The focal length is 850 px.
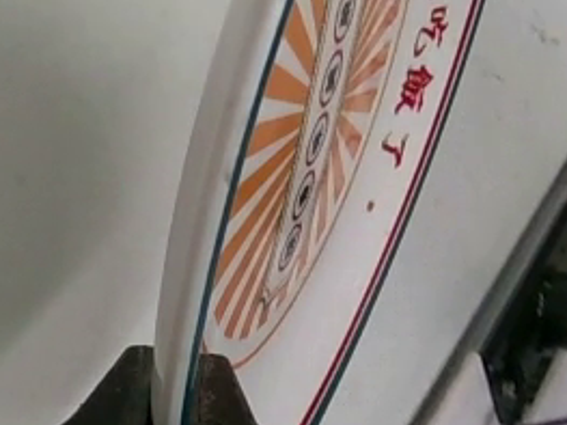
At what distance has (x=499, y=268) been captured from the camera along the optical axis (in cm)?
64.1

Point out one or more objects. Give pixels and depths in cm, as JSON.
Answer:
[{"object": "orange sunburst plate", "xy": [333, 117], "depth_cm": 18.8}]

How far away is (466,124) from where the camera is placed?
57.7cm

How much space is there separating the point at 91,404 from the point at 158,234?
0.248 meters

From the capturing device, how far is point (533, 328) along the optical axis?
67.4 cm

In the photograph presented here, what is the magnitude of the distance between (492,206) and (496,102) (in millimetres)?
72

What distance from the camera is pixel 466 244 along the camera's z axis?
593 mm

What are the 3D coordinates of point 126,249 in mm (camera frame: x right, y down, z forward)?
(-65, 15, 343)

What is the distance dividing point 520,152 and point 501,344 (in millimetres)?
143

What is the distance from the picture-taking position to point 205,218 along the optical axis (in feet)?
0.357

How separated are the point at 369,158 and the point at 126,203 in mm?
144

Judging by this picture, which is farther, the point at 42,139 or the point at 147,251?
the point at 147,251

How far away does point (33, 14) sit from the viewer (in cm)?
30.1

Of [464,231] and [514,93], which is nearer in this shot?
[464,231]

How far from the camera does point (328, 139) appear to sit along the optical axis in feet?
0.628

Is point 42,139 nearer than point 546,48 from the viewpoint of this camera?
Yes

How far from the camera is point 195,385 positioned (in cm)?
11.6

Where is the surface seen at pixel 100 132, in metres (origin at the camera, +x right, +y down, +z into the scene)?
(-0.072, -0.031, 0.328)
